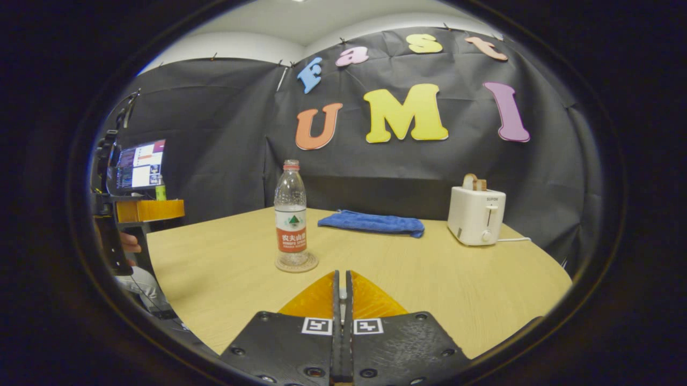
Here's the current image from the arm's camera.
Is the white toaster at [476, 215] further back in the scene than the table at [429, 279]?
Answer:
Yes.
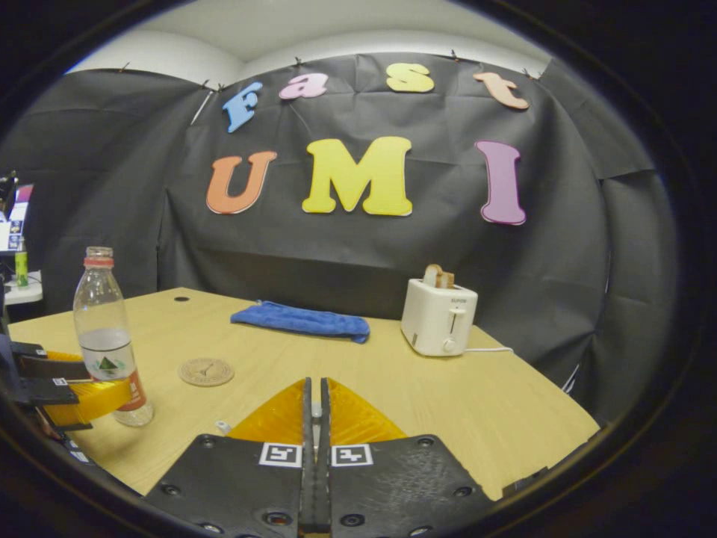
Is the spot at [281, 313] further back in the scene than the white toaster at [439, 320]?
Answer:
Yes.
